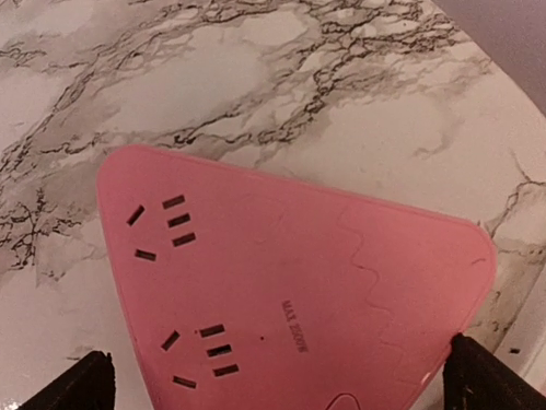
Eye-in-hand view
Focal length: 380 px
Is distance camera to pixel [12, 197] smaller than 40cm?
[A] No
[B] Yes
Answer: B
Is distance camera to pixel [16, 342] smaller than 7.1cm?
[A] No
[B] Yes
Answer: A
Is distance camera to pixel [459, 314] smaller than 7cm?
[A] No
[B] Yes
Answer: A
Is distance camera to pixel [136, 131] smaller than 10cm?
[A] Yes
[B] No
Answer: B
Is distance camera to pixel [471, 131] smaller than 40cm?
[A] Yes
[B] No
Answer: A
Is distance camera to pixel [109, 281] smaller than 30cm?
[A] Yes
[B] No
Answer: A
